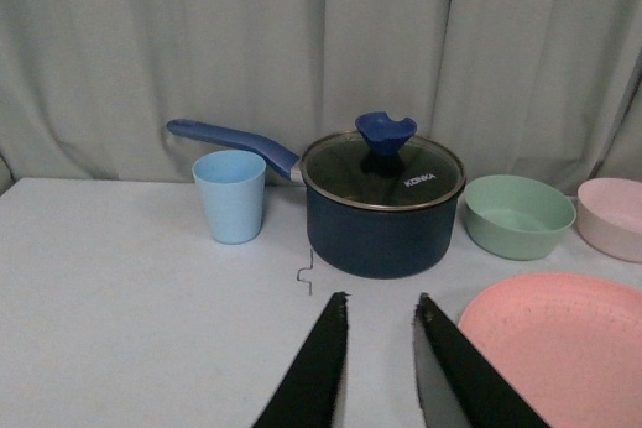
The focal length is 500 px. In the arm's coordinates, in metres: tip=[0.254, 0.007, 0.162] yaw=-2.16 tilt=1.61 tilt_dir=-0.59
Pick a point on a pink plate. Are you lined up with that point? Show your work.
Pink plate: at (600, 365)
Going straight down, the gripper lands: below the picture
Offset right in the picture ≈ 0.224 m
Offset up in the picture ≈ 0.208 m
Picture right, in the arm's axes = (cos(yaw), sin(yaw)) = (cos(-2.16), sin(-2.16)) = (-0.556, -0.831)
Picture up, in the arm's axes = (-sin(yaw), cos(yaw)) = (0.831, -0.556)
Move = offset right · picture right + offset up · picture up = 0.224 · (-0.556, -0.831) + 0.208 · (0.831, -0.556) = (0.048, -0.302) m
Target = tip + move = (0.254, 0.007) + (0.048, -0.302) = (0.302, -0.295) m
Distance to move = √(0.048² + (-0.302)²) = 0.306 m
Lined up (within 0.02 m)? 0.306 ≥ 0.02, so no
